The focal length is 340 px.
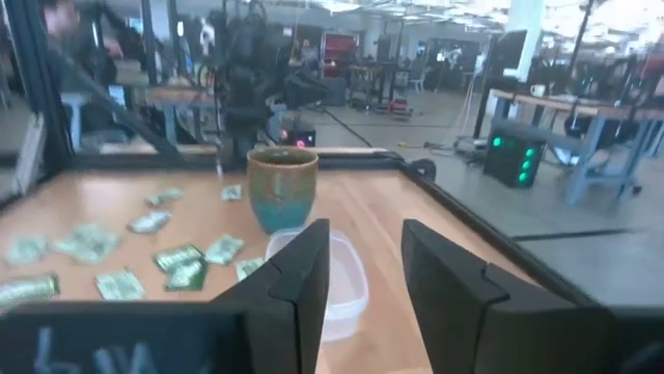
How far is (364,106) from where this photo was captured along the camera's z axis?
423.7cm

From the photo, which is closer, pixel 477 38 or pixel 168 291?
pixel 168 291

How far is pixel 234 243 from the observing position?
0.457 metres

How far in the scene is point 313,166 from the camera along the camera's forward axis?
45.5 cm

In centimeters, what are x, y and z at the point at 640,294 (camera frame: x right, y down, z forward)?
(179.0, 62.6, 193.3)

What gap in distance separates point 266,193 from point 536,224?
2.787m

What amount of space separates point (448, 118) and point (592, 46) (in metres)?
1.547

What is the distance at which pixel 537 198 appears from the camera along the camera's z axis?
318.2 cm

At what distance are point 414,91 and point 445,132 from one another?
643mm

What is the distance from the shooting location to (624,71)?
3202 millimetres

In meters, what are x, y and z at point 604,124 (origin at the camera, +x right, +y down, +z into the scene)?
(2.615, -0.601, 3.197)

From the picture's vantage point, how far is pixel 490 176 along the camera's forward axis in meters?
3.666

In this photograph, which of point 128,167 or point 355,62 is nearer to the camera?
point 128,167

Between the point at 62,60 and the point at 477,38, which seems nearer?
the point at 62,60

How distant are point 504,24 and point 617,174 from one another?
2.047 meters

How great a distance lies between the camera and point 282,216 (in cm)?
45.7

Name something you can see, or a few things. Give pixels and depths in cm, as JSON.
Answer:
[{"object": "mug", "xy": [280, 187], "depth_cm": 43.5}, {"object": "packets", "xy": [183, 258], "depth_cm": 41.5}, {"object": "bin", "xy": [337, 275], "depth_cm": 39.2}]

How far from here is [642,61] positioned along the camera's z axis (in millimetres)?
3118
